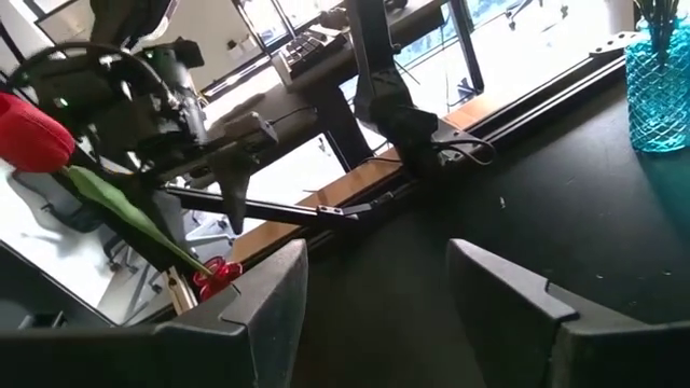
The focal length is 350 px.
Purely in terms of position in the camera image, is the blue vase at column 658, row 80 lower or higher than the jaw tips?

Higher.

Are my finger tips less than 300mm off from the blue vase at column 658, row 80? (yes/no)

No.

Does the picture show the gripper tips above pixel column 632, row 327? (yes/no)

Yes.

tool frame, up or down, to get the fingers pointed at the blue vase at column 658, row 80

Up.

